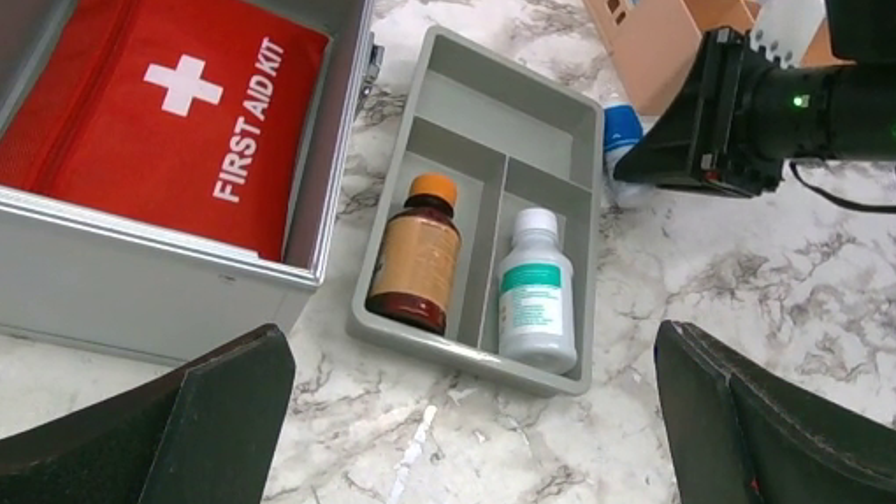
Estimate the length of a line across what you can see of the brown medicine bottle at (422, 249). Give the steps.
Actual size ~ 4.0 cm
Edge pixels: (383, 240), (455, 258)
Apparent size = sqrt((455 - 383)**2 + (258 - 240)**2) = 74 px
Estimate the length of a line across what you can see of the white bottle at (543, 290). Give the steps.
Actual size ~ 4.1 cm
Edge pixels: (501, 290), (571, 290)
Apparent size = 571 - 501 = 70 px
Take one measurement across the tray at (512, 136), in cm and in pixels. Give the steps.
Actual size ~ 13.9 cm
Edge pixels: (388, 183), (596, 240)
Apparent size = sqrt((596 - 388)**2 + (240 - 183)**2) = 216 px
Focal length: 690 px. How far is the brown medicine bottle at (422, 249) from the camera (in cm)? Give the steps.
Distance = focal length * actual size / apparent size = 690 * 4.0 / 74 = 37.3 cm
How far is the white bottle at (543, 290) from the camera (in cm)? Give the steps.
Distance = focal length * actual size / apparent size = 690 * 4.1 / 70 = 40.4 cm
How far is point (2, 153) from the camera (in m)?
0.309
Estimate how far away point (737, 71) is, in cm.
42.2
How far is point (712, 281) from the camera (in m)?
0.536
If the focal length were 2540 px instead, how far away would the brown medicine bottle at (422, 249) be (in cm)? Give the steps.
Distance = focal length * actual size / apparent size = 2540 * 4.0 / 74 = 137.3 cm
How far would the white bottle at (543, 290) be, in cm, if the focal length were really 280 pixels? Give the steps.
Distance = focal length * actual size / apparent size = 280 * 4.1 / 70 = 16.4 cm
